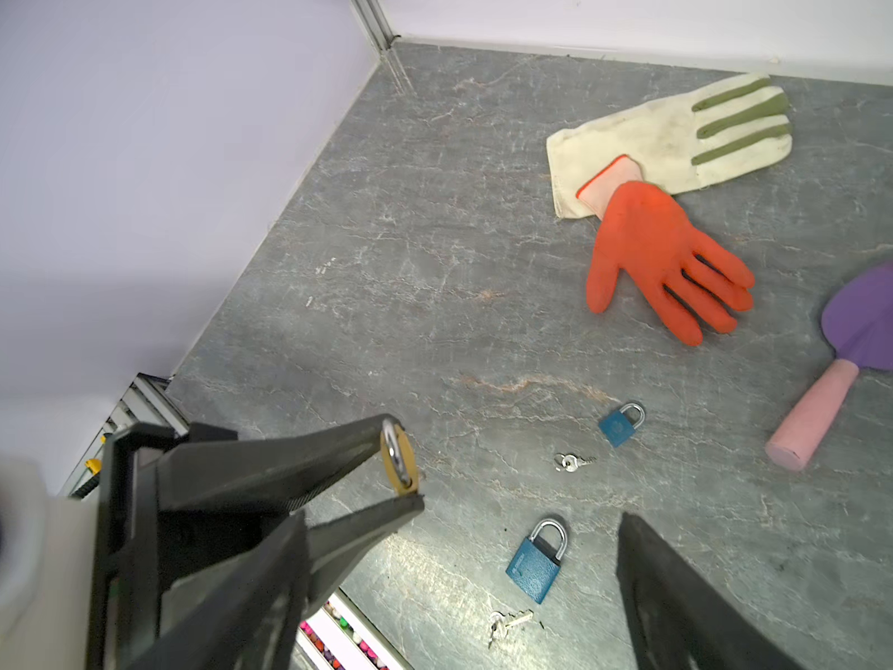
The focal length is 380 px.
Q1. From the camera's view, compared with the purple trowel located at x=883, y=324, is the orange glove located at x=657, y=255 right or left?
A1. Left.

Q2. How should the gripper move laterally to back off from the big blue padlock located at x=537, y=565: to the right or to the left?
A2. Left.

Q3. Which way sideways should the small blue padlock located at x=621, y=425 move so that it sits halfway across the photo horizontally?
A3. Left.

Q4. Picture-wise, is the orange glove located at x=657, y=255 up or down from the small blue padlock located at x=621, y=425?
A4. Up.

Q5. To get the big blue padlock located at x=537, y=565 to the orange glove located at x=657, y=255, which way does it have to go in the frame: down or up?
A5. Up.

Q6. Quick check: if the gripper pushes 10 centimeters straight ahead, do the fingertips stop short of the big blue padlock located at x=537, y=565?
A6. Yes.

